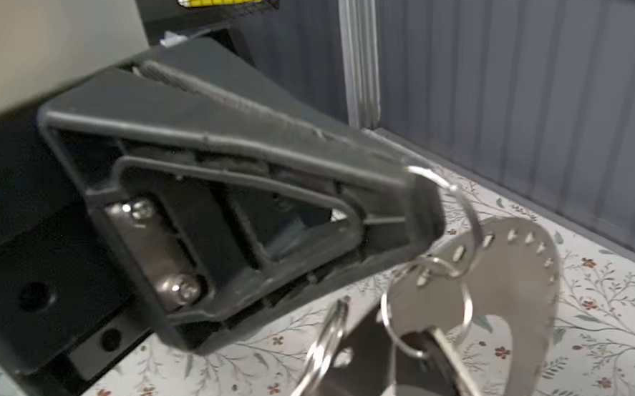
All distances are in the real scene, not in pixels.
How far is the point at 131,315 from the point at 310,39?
792 mm

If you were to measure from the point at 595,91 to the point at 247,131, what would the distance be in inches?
24.54

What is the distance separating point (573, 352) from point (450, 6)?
510mm

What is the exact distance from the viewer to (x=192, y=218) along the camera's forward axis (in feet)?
0.397

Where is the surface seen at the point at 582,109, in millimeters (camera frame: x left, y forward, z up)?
(-353, 610, 112)

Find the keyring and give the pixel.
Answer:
(385, 307)

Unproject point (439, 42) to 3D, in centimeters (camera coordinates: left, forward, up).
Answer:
(-20.0, 78.5, 23.1)

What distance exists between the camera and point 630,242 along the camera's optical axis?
2.001ft

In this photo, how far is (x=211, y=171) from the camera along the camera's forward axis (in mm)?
104

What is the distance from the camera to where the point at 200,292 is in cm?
12.6

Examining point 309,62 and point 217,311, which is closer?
point 217,311

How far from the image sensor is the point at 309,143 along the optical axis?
0.316ft

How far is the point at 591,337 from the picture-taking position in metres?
0.484

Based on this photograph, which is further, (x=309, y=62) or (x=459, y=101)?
(x=309, y=62)

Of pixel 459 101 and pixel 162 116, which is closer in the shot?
pixel 162 116

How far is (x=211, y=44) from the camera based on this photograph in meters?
0.139

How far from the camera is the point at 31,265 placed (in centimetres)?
12.4

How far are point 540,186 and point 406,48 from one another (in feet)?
1.058
